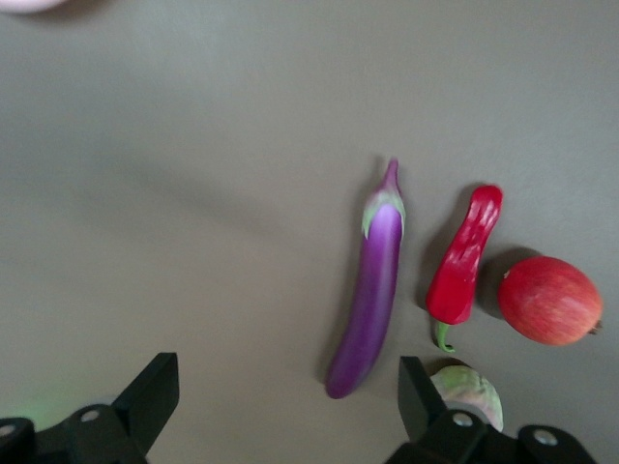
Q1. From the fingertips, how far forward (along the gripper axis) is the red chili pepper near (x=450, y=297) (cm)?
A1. approx. 18.6cm

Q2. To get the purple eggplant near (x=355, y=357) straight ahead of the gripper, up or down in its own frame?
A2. down

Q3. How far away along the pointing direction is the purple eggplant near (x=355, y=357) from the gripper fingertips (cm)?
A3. approx. 19.6cm

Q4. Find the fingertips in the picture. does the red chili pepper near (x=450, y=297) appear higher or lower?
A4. higher

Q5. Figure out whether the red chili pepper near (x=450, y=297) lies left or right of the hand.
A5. right

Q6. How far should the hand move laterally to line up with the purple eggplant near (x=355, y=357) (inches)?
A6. right: 2.0in

